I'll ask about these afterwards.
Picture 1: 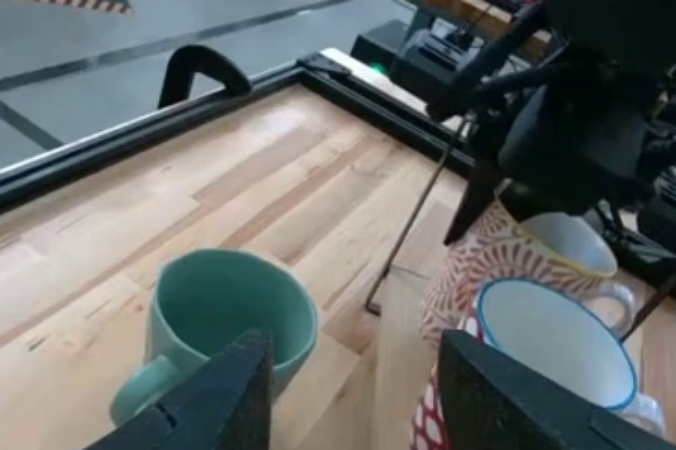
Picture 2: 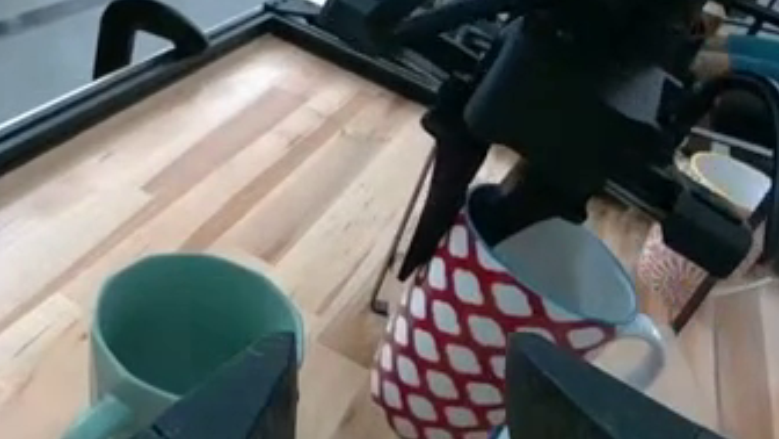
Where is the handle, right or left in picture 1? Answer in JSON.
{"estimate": "left"}
